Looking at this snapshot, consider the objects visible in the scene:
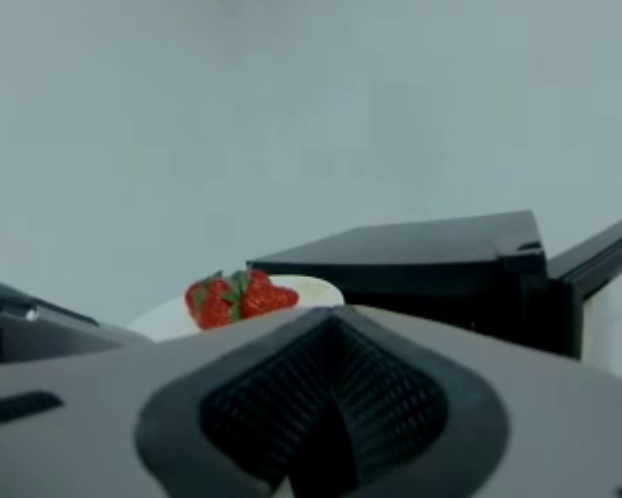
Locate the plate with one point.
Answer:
[318, 291]

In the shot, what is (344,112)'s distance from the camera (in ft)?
2.434

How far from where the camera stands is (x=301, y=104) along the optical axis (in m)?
0.806

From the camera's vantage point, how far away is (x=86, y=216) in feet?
2.138

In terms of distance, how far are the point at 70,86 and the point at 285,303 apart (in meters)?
0.770

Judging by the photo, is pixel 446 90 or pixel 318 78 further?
pixel 318 78

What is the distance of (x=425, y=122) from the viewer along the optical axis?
0.635 m

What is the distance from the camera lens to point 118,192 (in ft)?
2.298

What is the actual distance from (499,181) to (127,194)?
0.882 meters

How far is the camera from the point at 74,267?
647 mm

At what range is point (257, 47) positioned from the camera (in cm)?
82.8

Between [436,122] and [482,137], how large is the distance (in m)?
0.112

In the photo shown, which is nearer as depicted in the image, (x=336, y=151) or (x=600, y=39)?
(x=600, y=39)

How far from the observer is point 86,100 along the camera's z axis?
0.598 meters

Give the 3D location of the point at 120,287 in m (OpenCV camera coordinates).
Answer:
(-0.471, 0.118, 0.738)

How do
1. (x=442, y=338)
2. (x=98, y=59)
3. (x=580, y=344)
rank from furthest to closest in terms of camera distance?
1. (x=98, y=59)
2. (x=580, y=344)
3. (x=442, y=338)

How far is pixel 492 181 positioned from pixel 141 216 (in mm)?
851

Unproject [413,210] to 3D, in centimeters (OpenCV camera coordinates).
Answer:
(24.7, -8.5, 71.6)
